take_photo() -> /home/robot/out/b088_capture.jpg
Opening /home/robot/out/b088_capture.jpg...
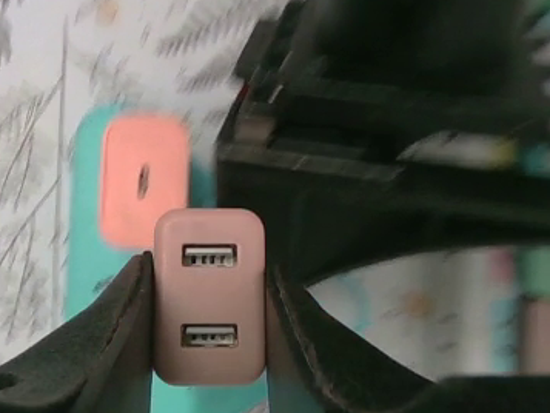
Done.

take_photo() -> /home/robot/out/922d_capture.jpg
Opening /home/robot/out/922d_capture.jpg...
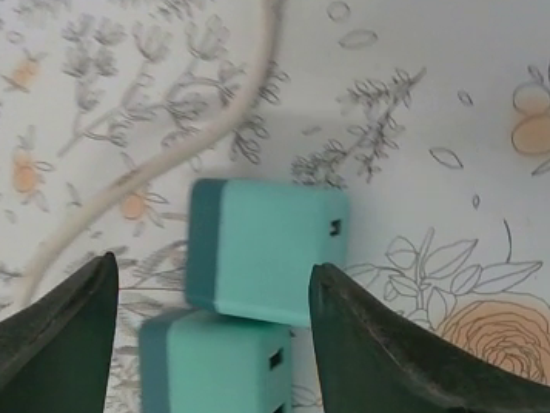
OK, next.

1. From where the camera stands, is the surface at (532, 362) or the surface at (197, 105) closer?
The surface at (532, 362).
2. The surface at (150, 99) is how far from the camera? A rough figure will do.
223 mm.
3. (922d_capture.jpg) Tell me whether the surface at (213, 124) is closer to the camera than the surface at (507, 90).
No.
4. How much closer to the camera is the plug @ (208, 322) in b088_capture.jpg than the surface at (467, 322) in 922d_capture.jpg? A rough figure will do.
48 mm.
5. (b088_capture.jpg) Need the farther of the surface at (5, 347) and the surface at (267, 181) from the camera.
The surface at (5, 347).
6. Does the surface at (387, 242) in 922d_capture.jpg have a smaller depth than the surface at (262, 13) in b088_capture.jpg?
Yes.
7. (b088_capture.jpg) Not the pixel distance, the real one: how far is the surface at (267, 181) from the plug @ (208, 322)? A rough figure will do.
47 mm.
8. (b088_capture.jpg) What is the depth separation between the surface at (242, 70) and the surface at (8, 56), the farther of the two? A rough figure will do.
65 mm.
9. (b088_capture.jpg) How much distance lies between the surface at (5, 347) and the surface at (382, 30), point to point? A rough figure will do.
192 mm.
